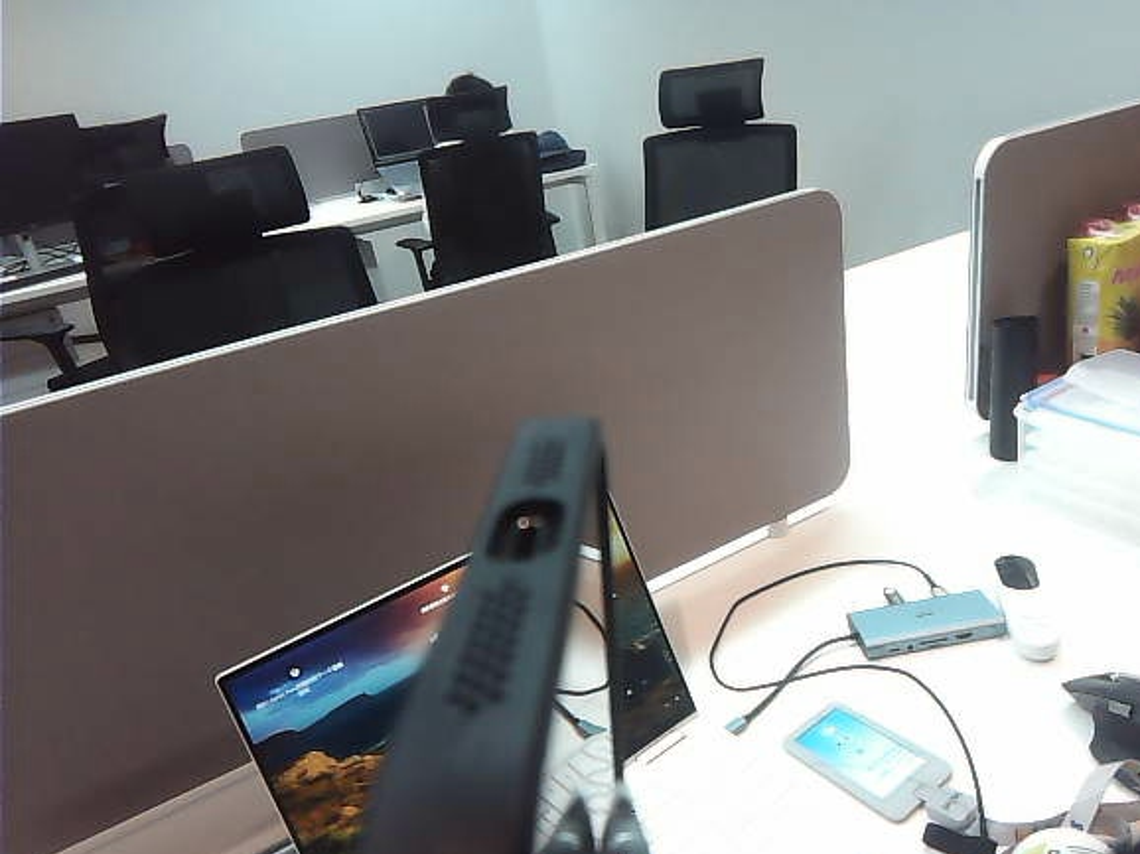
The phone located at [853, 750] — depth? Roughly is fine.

66 centimeters.

